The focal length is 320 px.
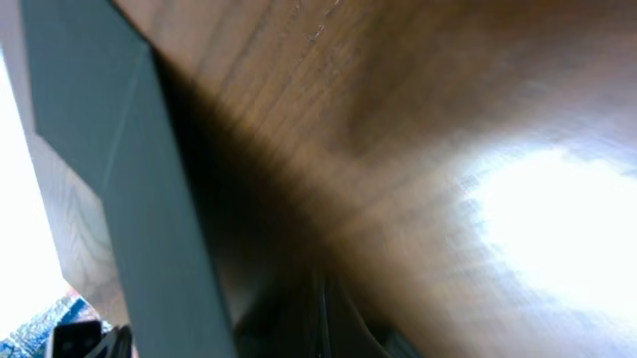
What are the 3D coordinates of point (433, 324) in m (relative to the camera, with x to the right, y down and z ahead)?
(0.050, 0.063, 0.137)

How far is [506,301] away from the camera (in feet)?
0.357

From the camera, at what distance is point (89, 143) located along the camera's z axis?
8.35 inches

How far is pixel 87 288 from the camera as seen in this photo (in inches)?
26.29

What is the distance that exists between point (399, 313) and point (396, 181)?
72mm

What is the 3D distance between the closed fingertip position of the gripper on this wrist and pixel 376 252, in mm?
43

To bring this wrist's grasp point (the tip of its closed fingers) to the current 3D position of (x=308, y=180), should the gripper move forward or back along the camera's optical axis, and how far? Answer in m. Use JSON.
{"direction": "forward", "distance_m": 0.032}

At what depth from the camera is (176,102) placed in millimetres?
144

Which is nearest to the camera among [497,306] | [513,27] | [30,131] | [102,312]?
[513,27]

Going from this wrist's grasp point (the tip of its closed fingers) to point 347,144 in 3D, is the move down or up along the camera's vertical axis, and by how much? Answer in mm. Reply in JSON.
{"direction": "up", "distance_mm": 46}

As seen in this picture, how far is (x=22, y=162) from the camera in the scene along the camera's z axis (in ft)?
1.219

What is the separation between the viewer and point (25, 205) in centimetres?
46.4

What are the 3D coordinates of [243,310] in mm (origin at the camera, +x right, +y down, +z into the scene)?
(-55, 103, 247)

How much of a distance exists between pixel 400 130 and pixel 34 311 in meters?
1.246

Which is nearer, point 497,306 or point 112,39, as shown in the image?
point 497,306

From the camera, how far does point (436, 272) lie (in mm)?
119

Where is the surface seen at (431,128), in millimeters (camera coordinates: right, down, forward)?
(32, -13, 89)

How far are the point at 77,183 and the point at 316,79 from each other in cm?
29.2

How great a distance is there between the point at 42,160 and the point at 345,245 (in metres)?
0.333

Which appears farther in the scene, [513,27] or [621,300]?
[621,300]

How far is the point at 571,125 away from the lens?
7.2 cm

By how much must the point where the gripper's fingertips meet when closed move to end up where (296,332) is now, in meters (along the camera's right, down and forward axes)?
(-0.003, -0.006, -0.035)

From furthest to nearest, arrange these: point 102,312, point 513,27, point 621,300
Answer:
point 102,312 → point 621,300 → point 513,27

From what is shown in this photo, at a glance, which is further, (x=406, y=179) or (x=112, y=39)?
(x=112, y=39)

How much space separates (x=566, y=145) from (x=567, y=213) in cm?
2.0

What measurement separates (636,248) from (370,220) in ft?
0.237

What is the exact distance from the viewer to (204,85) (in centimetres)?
12.8
